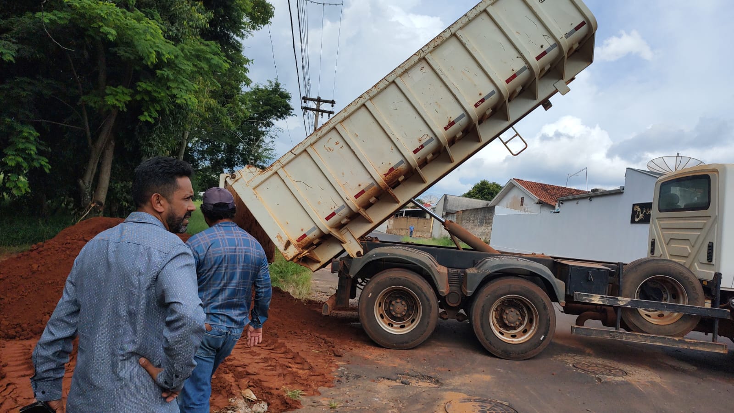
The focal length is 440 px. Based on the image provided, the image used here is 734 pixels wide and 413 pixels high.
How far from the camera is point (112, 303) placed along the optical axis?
1.67 m

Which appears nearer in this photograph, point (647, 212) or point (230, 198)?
point (230, 198)

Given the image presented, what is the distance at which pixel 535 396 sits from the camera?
450 centimetres

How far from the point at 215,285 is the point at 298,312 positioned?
446 cm

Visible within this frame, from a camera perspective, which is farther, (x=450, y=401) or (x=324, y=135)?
(x=324, y=135)

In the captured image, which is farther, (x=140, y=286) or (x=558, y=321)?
(x=558, y=321)

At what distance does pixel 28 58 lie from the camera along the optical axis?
9.21 metres

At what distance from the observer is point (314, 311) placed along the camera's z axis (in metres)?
7.40

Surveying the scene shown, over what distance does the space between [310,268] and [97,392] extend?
15.1ft

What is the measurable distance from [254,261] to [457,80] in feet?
12.8

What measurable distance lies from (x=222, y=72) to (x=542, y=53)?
27.1 ft

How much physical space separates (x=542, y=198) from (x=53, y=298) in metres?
31.9

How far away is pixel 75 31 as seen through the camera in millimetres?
9586

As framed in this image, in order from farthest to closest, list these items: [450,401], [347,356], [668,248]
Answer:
[668,248] > [347,356] > [450,401]

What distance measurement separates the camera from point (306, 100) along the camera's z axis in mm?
23406

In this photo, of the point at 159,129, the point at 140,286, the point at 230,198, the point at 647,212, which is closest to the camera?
the point at 140,286

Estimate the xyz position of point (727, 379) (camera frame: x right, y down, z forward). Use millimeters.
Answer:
(4585, 2197, 5617)

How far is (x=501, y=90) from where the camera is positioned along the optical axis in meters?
5.73

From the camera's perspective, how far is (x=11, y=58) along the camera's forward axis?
26.5ft

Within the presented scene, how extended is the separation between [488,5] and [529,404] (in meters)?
4.73

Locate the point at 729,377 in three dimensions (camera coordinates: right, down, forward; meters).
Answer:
(4.69, 2.21, 5.71)

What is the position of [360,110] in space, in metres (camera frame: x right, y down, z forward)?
(-0.08, -1.26, 5.79)

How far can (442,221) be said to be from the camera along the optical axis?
7219mm
